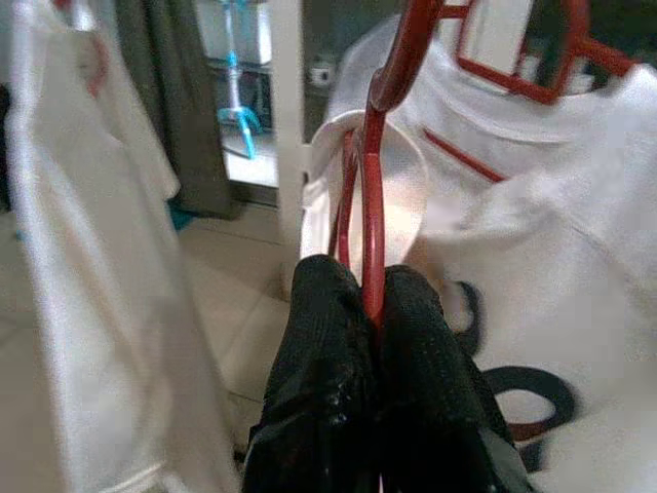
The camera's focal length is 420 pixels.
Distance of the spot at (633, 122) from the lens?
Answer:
Approx. 0.202 metres.
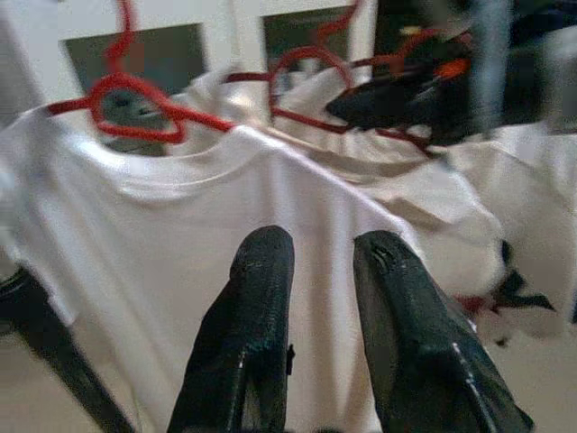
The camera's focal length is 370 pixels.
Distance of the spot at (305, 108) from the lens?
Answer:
Approx. 0.394 metres.
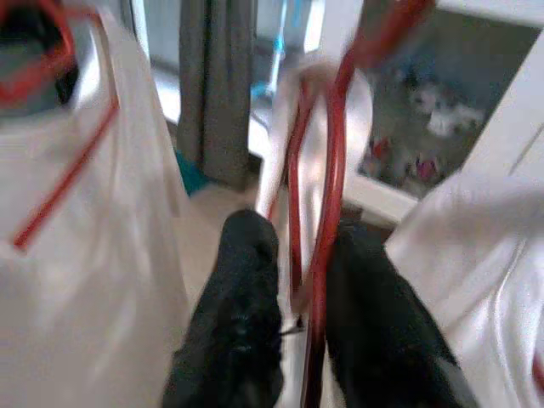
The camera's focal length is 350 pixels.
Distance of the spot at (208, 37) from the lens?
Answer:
Approx. 1.095 metres.
